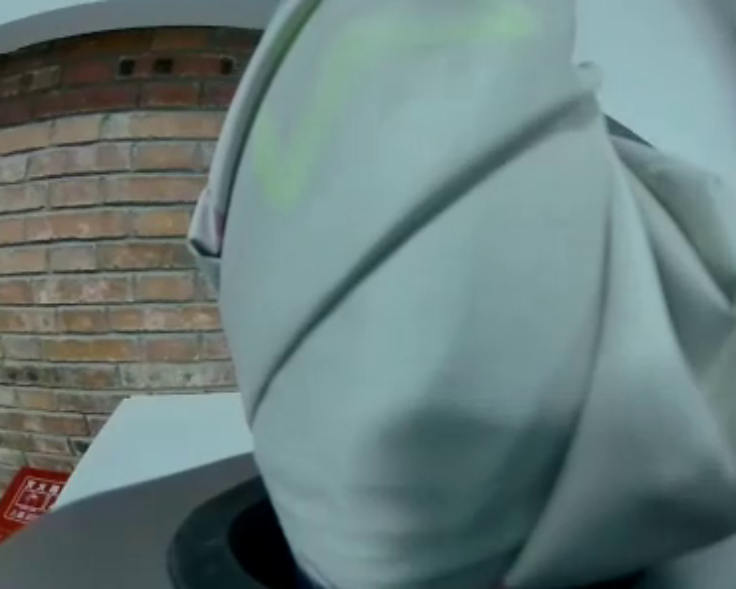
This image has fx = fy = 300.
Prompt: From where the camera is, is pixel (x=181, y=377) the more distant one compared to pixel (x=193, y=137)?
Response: yes

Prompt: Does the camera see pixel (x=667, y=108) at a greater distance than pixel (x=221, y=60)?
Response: yes

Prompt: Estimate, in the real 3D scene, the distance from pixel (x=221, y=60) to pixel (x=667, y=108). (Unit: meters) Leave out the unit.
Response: 1.284

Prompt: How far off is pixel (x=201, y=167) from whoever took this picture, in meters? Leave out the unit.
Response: 0.494

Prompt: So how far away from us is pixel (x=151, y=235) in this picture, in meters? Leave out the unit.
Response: 0.495

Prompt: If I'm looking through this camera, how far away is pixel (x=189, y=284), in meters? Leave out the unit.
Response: 0.532

